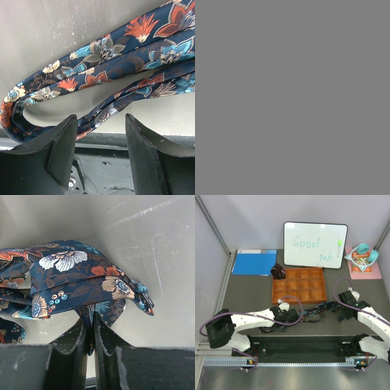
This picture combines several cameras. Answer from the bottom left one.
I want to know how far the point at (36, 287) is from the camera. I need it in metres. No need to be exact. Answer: 0.10 m
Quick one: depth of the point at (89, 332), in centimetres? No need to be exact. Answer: 11 cm
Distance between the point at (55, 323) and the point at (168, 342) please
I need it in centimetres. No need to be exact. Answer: 14 cm
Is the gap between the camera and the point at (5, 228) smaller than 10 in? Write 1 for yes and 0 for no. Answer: 1
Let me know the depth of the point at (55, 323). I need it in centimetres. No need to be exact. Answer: 19 cm
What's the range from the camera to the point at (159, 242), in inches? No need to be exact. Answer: 6 in
